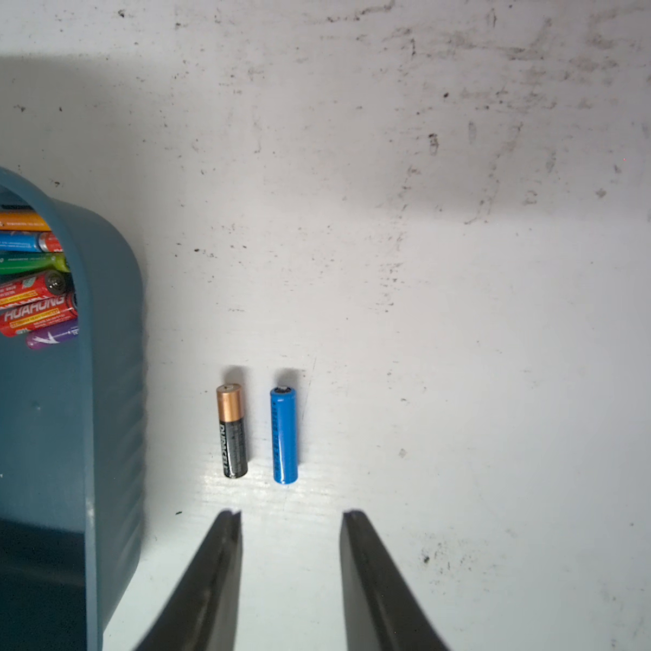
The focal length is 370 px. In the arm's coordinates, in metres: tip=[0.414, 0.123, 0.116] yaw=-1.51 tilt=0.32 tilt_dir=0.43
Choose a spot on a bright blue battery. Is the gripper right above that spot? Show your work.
Bright blue battery: pixel (283, 433)
Going straight down, the gripper lands at: (306, 390)
Error right in the picture ≈ -0.011 m
Error up in the picture ≈ -0.019 m
Picture right, in the arm's axes = (cos(yaw), sin(yaw)) = (cos(-1.51), sin(-1.51)) = (0.061, -0.998)
Picture up, in the arm's axes = (-sin(yaw), cos(yaw)) = (0.998, 0.061)
Move = error right · picture right + error up · picture up = -0.011 · (0.061, -0.998) + (-0.019) · (0.998, 0.061) = (-0.020, 0.010) m
Goal = tip + move = (0.414, 0.123) + (-0.020, 0.010) = (0.394, 0.133) m
Distance to move = √((-0.020)² + 0.010²) = 0.022 m
Lined up (within 0.02 m)? 0.022 ≥ 0.02, so no
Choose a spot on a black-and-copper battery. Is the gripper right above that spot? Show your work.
Black-and-copper battery: pixel (231, 432)
Going straight down, the gripper lands at: (306, 390)
Error right in the picture ≈ -0.039 m
Error up in the picture ≈ -0.020 m
Picture right, in the arm's axes = (cos(yaw), sin(yaw)) = (cos(-1.51), sin(-1.51)) = (0.061, -0.998)
Picture up, in the arm's axes = (-sin(yaw), cos(yaw)) = (0.998, 0.061)
Move = error right · picture right + error up · picture up = -0.039 · (0.061, -0.998) + (-0.020) · (0.998, 0.061) = (-0.022, 0.038) m
Goal = tip + move = (0.414, 0.123) + (-0.022, 0.038) = (0.392, 0.161) m
Distance to move = √((-0.022)² + 0.038²) = 0.044 m
Lined up (within 0.02 m)? 0.044 ≥ 0.02, so no
